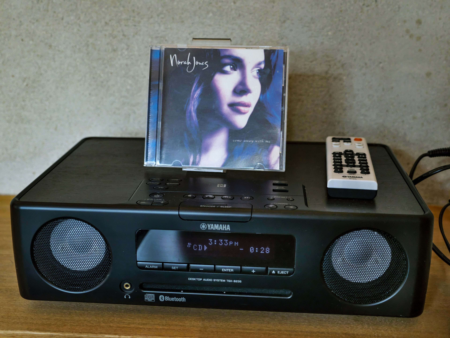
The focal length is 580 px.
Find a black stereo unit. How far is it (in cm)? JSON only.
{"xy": [222, 235], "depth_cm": 51.2}
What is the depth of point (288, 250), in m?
0.510
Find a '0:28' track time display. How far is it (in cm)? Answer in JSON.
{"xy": [215, 248], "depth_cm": 51.6}
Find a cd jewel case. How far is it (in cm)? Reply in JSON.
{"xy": [217, 107], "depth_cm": 59.4}
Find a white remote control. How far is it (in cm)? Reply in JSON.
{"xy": [349, 168], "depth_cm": 55.4}
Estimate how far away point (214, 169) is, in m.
0.590
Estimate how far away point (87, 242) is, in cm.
52.6
